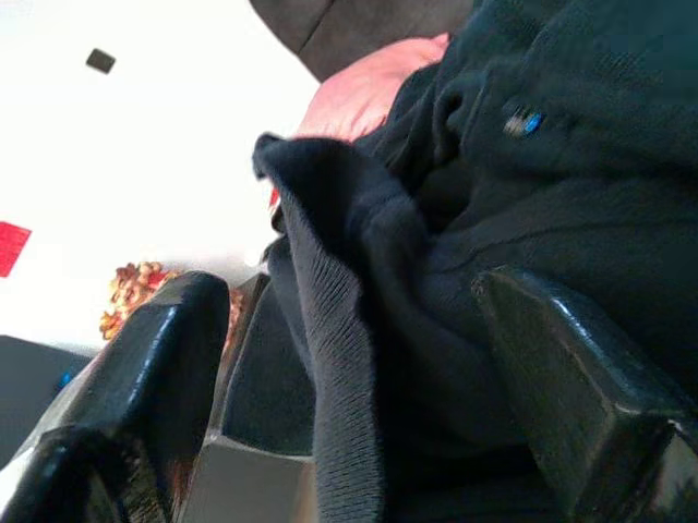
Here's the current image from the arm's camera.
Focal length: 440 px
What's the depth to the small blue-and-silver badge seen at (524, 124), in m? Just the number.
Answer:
0.115
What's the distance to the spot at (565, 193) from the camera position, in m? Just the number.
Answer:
0.105
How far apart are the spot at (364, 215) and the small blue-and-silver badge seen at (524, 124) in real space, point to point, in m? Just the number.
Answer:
0.050
